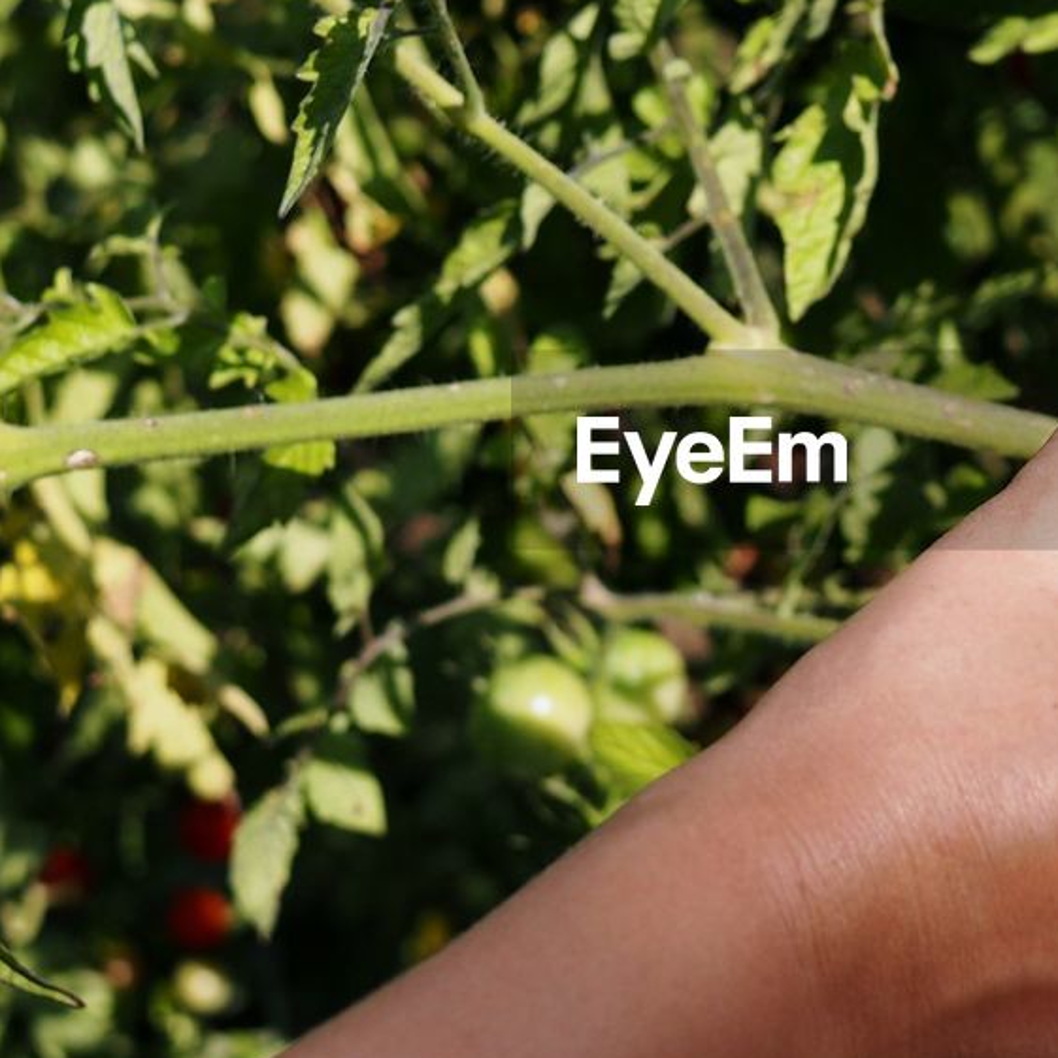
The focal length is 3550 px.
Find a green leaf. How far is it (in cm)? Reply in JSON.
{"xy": [826, 178], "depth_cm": 58.5}
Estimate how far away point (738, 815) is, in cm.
45.3
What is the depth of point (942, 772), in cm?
45.6
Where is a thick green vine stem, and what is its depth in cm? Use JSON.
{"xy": [404, 415], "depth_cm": 53.2}
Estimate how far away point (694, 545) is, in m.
0.724
